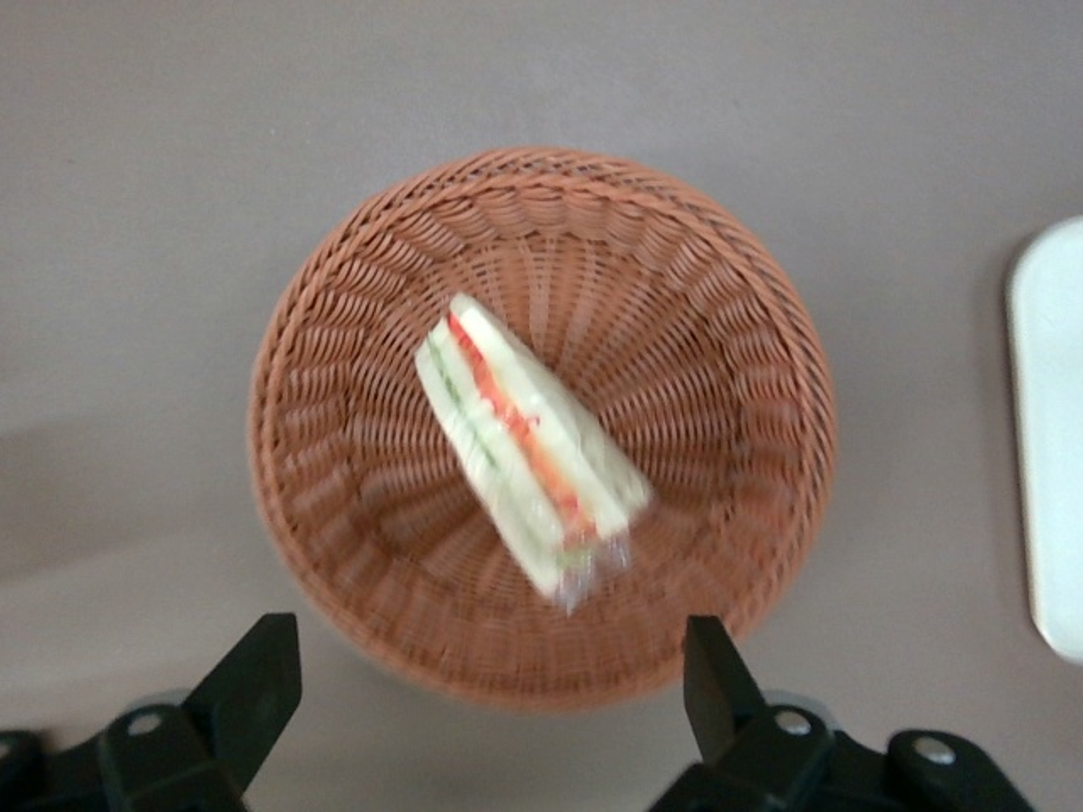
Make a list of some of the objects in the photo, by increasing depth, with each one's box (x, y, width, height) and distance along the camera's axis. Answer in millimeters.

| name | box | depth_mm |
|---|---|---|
| wrapped sandwich | [415, 294, 236, 317] | 265 |
| brown wicker basket | [250, 149, 586, 561] | 350 |
| white plastic tray | [1009, 217, 74, 448] | 356 |

